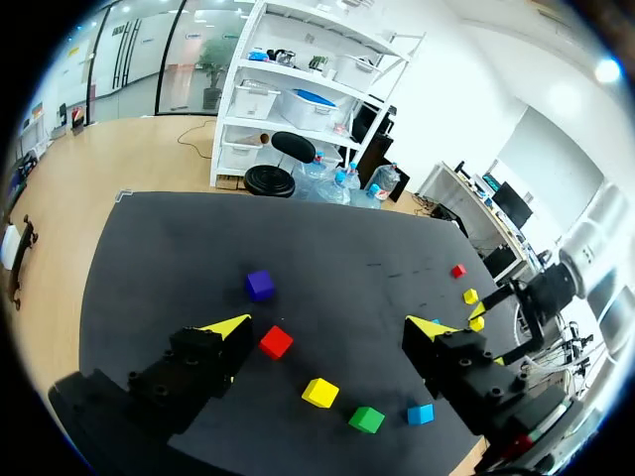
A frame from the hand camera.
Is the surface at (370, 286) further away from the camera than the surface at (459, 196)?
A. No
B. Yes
A. No
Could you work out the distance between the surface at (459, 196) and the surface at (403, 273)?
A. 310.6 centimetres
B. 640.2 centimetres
A. 310.6 centimetres
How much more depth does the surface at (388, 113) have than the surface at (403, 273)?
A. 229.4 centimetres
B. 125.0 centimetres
B. 125.0 centimetres
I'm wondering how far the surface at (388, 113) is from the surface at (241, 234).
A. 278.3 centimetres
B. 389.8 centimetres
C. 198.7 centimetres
C. 198.7 centimetres
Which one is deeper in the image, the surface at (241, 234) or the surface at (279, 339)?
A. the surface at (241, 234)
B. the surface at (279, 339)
A. the surface at (241, 234)
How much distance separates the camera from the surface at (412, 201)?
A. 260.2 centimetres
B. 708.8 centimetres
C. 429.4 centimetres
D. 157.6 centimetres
A. 260.2 centimetres
